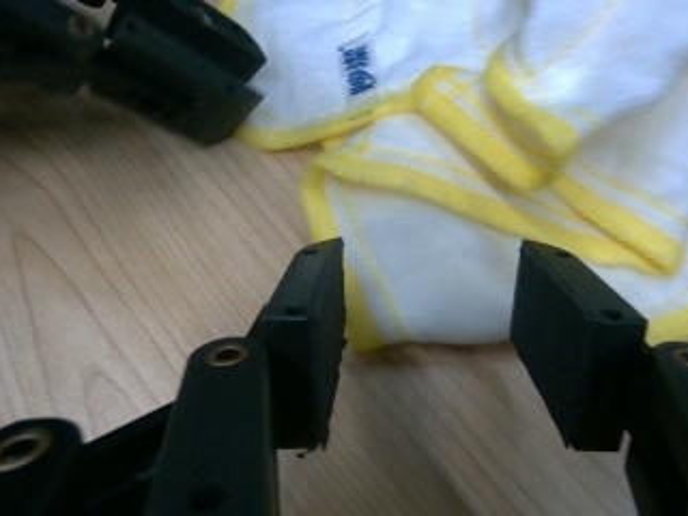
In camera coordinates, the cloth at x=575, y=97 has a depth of 11.4 cm.
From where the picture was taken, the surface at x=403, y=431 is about 10.9 cm away.
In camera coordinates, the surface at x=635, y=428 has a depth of 6.6 cm.
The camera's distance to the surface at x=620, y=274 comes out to 11.8 cm.
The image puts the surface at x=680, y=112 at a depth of 11.6 cm.
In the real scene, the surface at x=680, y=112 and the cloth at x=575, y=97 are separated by 3.1 cm, point to point.
